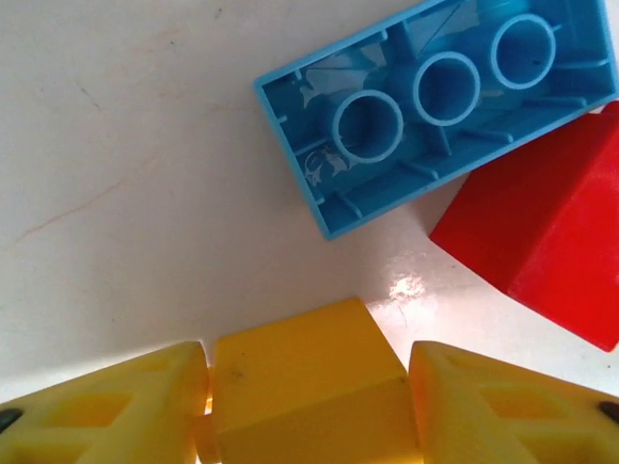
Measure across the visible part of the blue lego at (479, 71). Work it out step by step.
Real span ~ 6.3 cm
Edges: (288, 161), (605, 13)
Span in the image = sqrt((605 - 288)**2 + (161 - 13)**2) = 350 px
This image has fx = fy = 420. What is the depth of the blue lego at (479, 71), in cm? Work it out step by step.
Distance from the camera = focal length * real span / span in the image = 420 * 6.3 / 350 = 7.6 cm
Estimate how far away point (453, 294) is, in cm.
11.3
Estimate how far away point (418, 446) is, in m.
0.083
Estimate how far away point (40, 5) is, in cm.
8.0
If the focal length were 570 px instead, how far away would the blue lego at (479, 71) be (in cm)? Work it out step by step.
Distance from the camera = focal length * real span / span in the image = 570 * 6.3 / 350 = 10.3 cm
